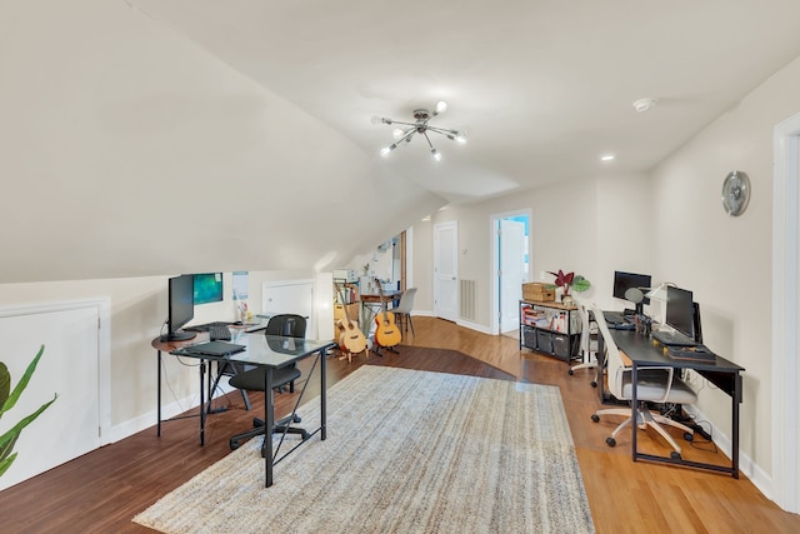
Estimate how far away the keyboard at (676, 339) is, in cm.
276.0
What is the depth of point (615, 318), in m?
3.854
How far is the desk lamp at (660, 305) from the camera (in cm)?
323.0
